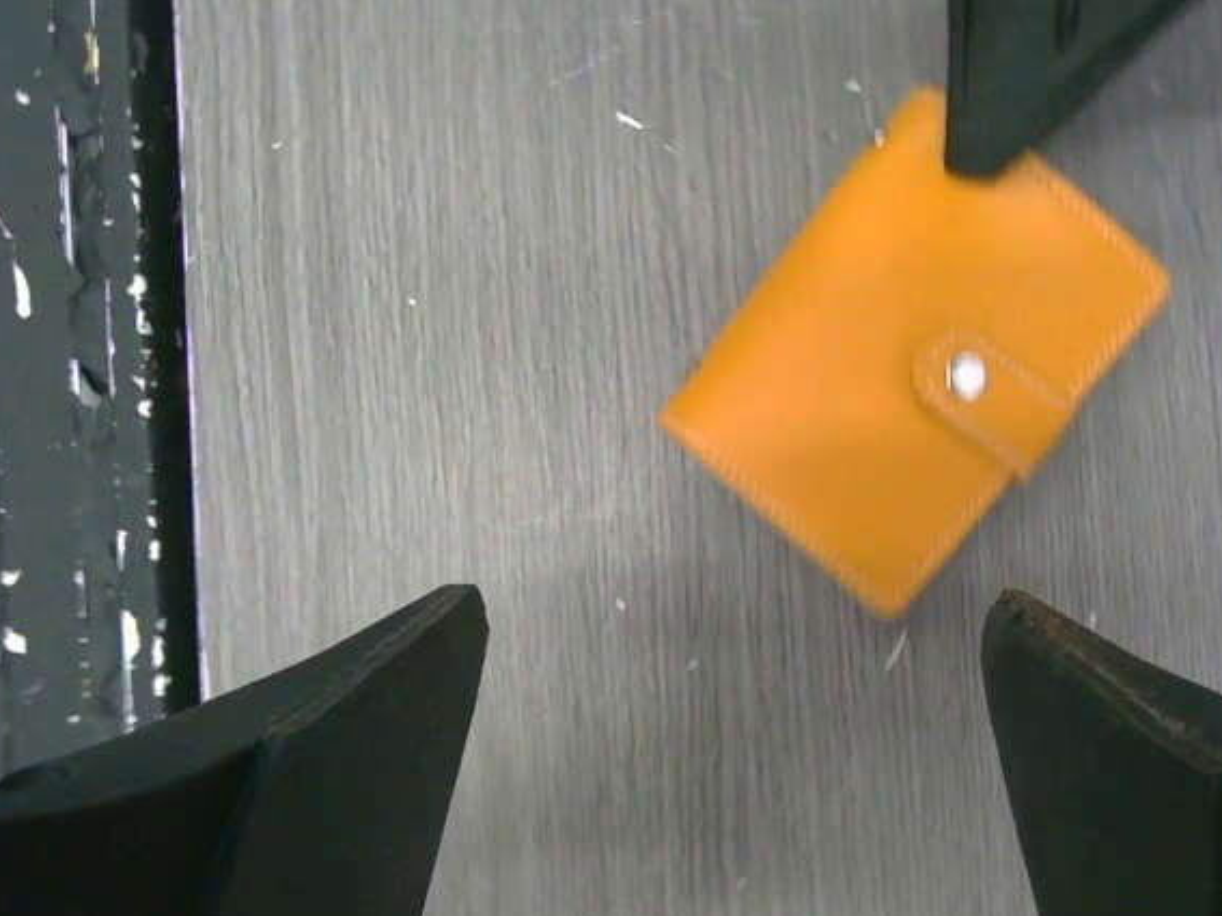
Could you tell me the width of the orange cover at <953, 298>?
Around 10.4 centimetres across.
